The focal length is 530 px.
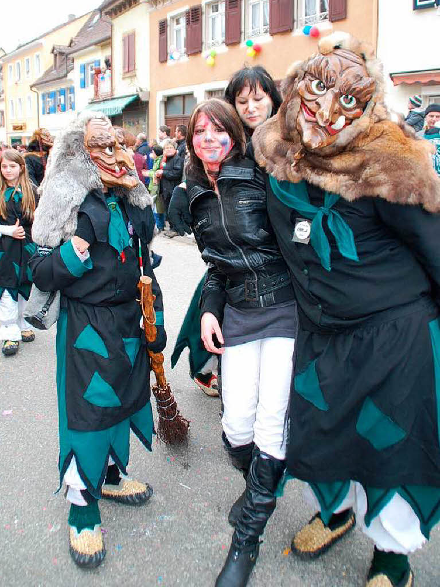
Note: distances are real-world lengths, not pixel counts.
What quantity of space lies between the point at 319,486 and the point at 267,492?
21 cm

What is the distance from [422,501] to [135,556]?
3.95 feet

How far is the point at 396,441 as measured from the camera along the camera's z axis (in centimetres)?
180

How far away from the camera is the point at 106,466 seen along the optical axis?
230 centimetres

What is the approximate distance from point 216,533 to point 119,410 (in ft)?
2.38

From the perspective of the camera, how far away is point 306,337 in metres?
1.99

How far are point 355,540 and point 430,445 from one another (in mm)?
796

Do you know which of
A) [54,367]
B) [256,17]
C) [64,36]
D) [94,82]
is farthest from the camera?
[64,36]

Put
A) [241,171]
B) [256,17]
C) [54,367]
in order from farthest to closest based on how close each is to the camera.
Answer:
1. [256,17]
2. [54,367]
3. [241,171]

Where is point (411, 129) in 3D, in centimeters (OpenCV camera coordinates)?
(63, -54, 175)

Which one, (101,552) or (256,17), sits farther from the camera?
(256,17)

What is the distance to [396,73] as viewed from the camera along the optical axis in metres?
10.8

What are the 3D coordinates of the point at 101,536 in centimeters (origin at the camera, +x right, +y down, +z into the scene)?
(-51, 105, 229)

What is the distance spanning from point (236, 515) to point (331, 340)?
1065 millimetres

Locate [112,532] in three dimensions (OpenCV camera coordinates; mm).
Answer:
(-491, 1088, 2418)

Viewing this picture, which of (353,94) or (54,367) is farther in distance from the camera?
(54,367)

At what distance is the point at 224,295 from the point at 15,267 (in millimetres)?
2956

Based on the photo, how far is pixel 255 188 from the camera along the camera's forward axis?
2.11 meters

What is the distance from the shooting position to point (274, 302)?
7.09ft

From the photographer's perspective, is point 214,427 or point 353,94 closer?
point 353,94

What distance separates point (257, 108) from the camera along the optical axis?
262 centimetres

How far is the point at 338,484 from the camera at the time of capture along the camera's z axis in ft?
6.57

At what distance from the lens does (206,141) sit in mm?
2150
